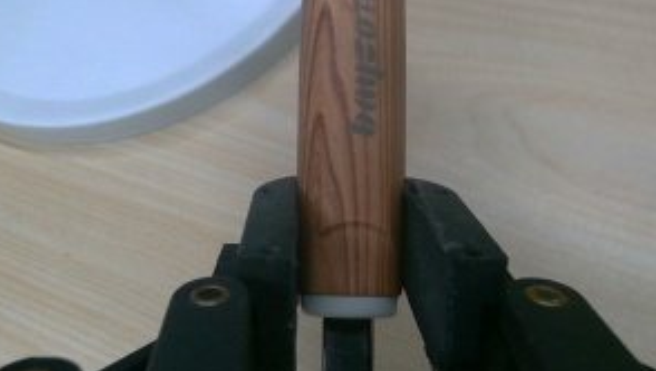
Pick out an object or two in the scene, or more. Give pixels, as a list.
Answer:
- wire whisk (351, 88)

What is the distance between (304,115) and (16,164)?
146 millimetres

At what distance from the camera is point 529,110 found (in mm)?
160

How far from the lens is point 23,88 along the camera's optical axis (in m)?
0.18

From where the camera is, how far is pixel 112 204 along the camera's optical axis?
17.0 centimetres

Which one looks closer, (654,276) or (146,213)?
(654,276)

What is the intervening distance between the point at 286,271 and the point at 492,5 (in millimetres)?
145

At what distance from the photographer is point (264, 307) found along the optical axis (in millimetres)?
73

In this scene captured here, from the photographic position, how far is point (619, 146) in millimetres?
152

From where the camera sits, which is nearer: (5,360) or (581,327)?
(581,327)

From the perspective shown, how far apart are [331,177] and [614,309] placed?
0.10 m

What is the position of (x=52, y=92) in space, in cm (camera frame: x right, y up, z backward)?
(-10.4, 3.5, -17.8)

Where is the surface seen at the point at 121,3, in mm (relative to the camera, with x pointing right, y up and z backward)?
(-82, 72, -189)

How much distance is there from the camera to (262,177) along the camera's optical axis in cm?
16.5

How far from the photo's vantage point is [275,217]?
8.6cm

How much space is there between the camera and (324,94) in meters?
0.09

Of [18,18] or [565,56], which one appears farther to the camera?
[18,18]

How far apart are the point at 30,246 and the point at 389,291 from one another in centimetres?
14.2
